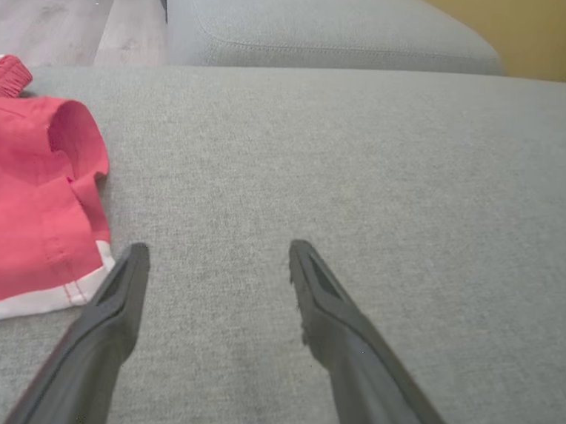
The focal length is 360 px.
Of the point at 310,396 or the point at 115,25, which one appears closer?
the point at 310,396

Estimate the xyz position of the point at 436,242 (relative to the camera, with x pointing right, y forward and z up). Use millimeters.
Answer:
(76, 196, -15)

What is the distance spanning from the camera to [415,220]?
0.20m

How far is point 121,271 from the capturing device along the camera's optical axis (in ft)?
0.29

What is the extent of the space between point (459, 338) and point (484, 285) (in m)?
0.04

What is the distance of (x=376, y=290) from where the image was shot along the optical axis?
0.547 ft

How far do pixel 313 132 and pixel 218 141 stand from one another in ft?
0.22

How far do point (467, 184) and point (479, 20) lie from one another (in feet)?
2.38

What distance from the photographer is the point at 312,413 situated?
0.412 ft

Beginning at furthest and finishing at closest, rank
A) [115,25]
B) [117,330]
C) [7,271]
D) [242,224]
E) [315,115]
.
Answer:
1. [115,25]
2. [315,115]
3. [242,224]
4. [7,271]
5. [117,330]

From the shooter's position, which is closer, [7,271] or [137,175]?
[7,271]

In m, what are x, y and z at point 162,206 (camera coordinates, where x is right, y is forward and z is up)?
(-0.061, 0.177, 0.003)

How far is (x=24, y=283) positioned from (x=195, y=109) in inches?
6.85

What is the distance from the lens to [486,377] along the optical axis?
0.15m

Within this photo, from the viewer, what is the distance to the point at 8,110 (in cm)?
16.5

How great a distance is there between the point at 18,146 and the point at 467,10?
92.0cm

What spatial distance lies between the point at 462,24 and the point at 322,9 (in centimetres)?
31.0

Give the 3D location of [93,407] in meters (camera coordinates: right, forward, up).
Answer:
(-0.035, 0.060, -0.036)

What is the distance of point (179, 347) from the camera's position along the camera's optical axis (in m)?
0.13

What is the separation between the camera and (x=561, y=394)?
153mm

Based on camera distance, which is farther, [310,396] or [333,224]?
[333,224]

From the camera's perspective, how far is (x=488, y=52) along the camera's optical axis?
0.69 meters

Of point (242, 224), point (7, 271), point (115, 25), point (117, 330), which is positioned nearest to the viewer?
point (117, 330)
